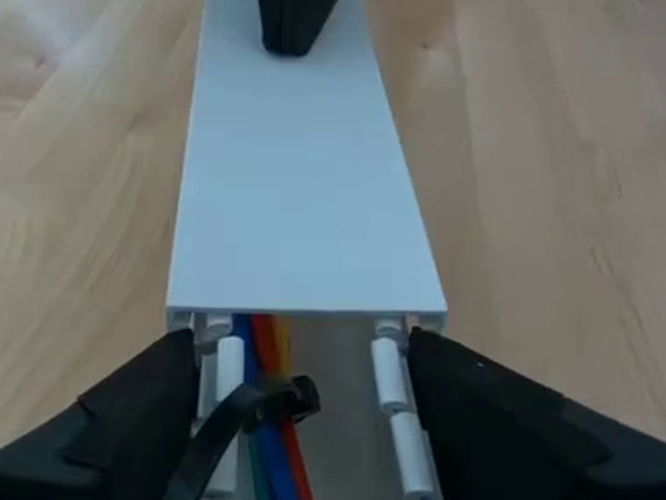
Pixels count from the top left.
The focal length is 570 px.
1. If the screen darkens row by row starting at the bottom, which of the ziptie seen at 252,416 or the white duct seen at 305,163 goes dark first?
The ziptie.
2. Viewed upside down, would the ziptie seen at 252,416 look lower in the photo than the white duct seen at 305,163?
No.
